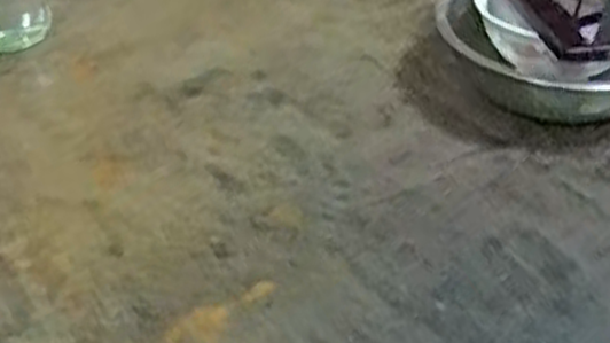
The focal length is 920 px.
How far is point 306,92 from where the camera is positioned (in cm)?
73.1

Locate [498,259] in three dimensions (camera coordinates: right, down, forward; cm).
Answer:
(11.8, 5.4, 57.8)

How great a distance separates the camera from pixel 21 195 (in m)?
0.631

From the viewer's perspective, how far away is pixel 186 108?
0.717 m

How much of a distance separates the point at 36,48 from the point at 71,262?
28.7cm

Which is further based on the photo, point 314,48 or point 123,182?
point 314,48

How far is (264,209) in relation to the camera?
2.009 feet

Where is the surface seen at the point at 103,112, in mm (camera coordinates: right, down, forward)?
(-158, -46, 712)

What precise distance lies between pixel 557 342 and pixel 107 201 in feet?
0.990

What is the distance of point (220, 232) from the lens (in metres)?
0.596

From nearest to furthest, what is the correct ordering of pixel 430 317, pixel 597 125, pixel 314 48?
pixel 430 317
pixel 597 125
pixel 314 48

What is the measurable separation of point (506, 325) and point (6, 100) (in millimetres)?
437

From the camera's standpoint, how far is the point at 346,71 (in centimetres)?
74.9

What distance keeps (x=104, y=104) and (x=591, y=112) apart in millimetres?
366

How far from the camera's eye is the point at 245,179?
64.1 cm

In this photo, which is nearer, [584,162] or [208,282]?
[208,282]

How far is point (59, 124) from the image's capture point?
2.314 ft

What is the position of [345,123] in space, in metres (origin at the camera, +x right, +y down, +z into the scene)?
(0.030, -0.036, 0.693)

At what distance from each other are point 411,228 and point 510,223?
6.4 cm

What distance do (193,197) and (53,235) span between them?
0.098 meters

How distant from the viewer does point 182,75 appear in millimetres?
749

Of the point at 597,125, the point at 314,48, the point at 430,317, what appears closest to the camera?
the point at 430,317
